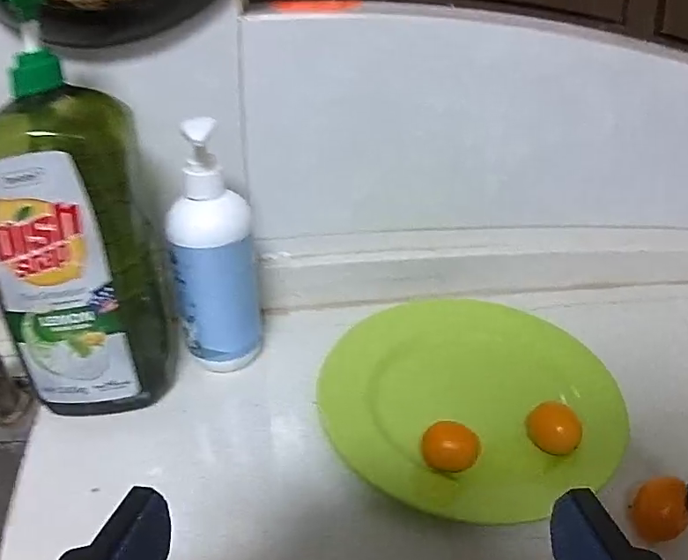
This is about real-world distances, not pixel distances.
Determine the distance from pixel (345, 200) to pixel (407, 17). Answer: 15.9 cm
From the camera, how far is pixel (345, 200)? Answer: 44.8 cm
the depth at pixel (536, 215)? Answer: 48.5 cm
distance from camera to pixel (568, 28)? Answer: 42.1 cm
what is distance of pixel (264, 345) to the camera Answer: 43.3 cm
